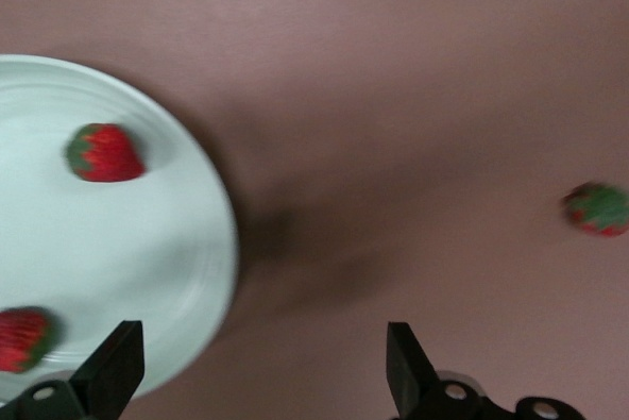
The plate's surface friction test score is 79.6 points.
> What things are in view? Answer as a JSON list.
["plate", "strawberry", "strawberry", "strawberry", "gripper fingers"]
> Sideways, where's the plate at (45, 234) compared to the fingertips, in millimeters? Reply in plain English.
About 129 millimeters to the left, I think.
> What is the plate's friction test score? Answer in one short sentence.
The plate's friction test score is 79.6 points.
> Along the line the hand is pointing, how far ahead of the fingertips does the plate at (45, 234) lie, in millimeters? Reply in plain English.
Roughly 69 millimeters ahead of the tips.
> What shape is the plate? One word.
Round
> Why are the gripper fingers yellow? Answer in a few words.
They're black, not yellow.
